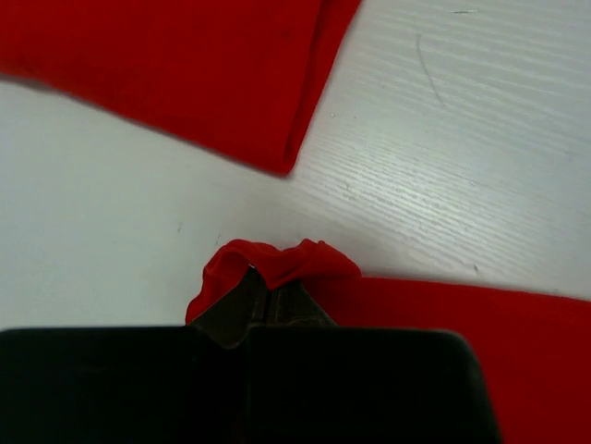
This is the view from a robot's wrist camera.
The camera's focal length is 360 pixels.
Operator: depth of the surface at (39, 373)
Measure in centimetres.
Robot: ~3.3 cm
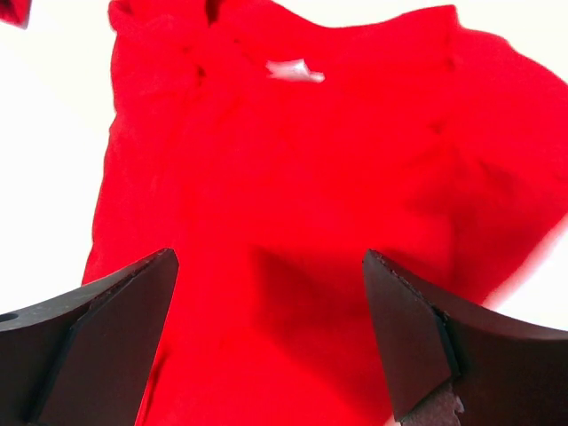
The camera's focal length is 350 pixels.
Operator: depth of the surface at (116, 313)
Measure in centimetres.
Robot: ~9.6 cm
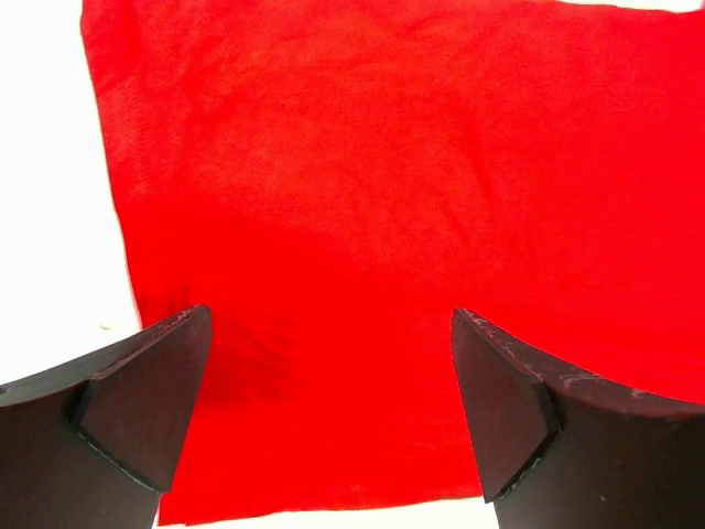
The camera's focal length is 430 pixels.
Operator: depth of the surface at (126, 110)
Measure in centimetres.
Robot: ~21.4 cm
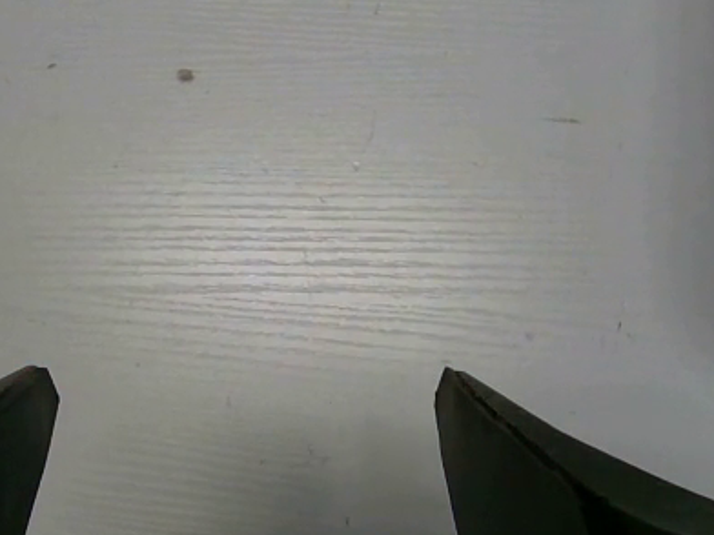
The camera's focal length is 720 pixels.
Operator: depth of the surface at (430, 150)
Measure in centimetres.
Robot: ~27.3 cm
